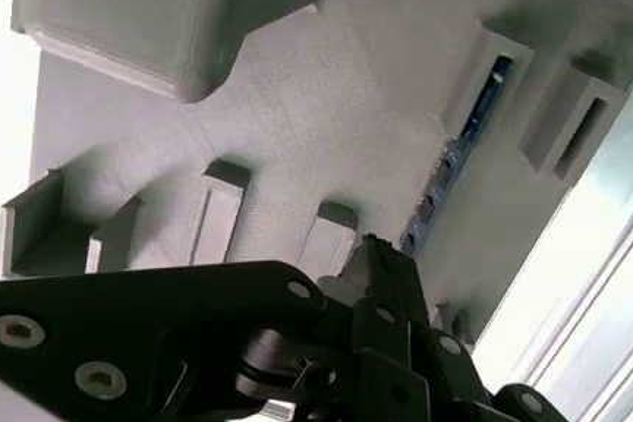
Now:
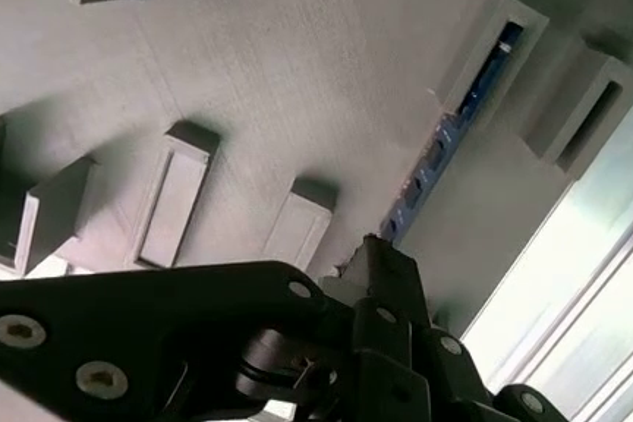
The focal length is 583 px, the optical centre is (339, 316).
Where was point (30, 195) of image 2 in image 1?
[92, 239]
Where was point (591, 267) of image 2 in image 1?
[596, 261]
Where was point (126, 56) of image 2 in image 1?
[165, 110]
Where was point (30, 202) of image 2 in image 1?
[93, 245]
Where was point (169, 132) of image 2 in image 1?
[206, 172]
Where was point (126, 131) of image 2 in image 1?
[167, 173]
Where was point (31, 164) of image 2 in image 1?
[87, 210]
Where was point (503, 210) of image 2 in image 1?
[510, 217]
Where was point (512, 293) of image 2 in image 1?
[524, 291]
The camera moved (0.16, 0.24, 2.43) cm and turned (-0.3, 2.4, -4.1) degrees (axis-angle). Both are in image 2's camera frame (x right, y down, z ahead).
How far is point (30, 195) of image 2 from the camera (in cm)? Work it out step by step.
Same point in image 1: (92, 239)
Lens distortion: small
Without the rotation = (92, 239) rotated by (0.3, -2.4, 4.1) degrees = (69, 216)
Shift in x = 69 - 30 = 39 px
Pixels from centre = 69 - 339 = -270 px
Depth = (focal length * move right - pixels from centre * move ahead) / shift = (583 * 0.16 - (-270) * 2.43) / 39 = (93.28 - (-656.1)) / 39 = 749.38 / 39 = 19.2 cm
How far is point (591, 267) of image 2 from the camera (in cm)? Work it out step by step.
Same point in image 1: (596, 261)
Lens distortion: small
Without the rotation = (596, 261) rotated by (0.3, -2.4, 4.1) degrees = (571, 276)
Shift in x = 571 - 591 = -20 px
Pixels from centre = 571 - 339 = 232 px
Depth = (focal length * move right - pixels from centre * move ahead) / shift = (583 * 0.16 - 232 * 2.43) / (-20) = (93.28 - 563.76) / (-20) = -470.48 / (-20) = 23.5 cm
